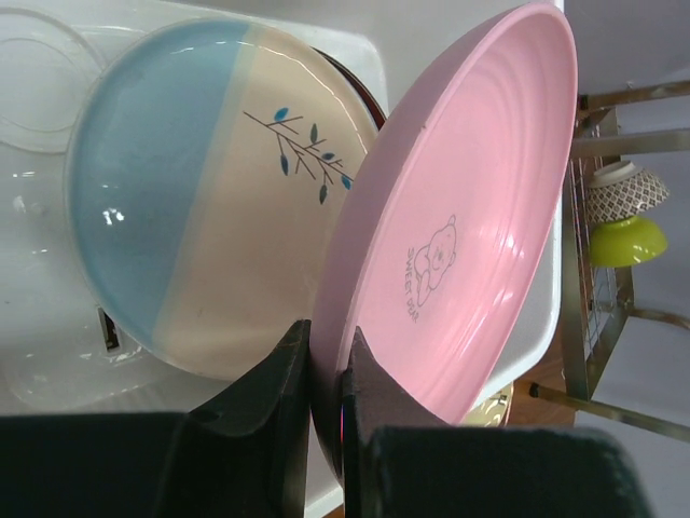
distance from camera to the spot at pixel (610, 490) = 0.030 m.
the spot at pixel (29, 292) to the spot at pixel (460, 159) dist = 0.233 m.
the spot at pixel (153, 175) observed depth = 0.210 m.
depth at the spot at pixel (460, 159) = 0.176 m.
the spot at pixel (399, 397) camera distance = 0.083 m.
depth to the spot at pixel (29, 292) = 0.224 m.
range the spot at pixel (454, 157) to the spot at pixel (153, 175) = 0.147 m.
